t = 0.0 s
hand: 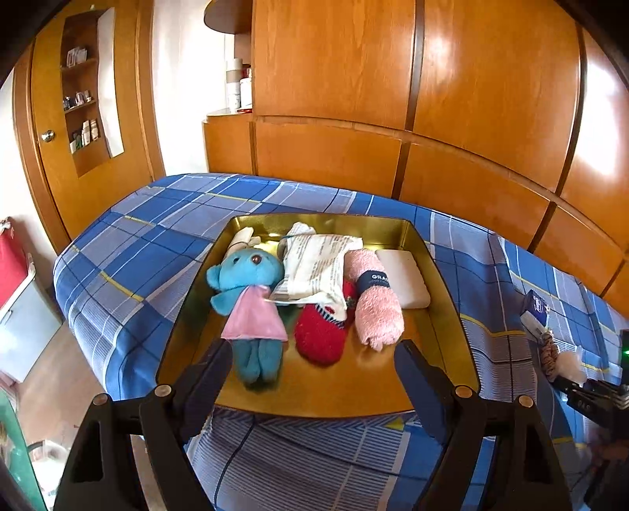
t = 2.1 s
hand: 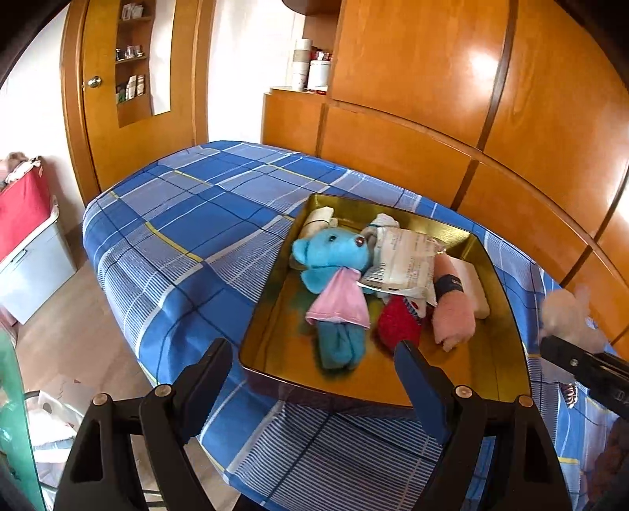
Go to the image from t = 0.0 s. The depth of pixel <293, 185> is 52.0 centimetres.
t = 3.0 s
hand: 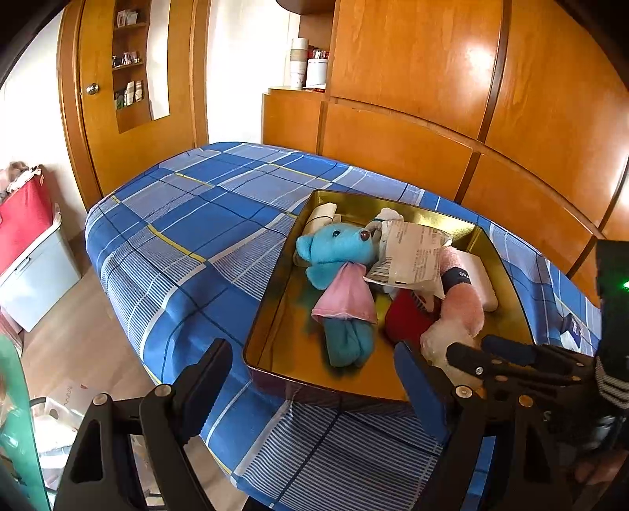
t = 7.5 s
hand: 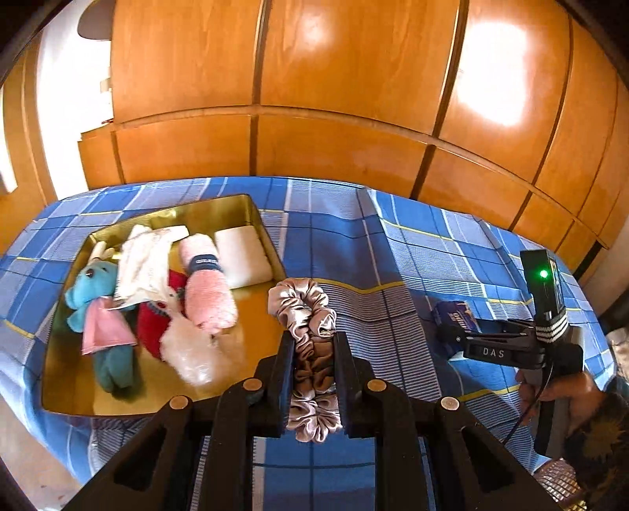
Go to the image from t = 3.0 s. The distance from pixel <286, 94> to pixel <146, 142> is 113.8 centimetres.
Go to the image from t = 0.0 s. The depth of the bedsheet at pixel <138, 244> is 36.4 centimetres.
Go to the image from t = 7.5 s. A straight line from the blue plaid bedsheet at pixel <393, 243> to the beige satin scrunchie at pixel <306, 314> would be 27.9 centimetres long.
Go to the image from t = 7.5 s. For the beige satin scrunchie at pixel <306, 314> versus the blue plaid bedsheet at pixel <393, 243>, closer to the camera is the beige satin scrunchie.
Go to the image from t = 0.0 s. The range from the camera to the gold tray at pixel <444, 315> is 22.8 centimetres.
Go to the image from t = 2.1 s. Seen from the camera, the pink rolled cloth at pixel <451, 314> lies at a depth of 21.3 centimetres.
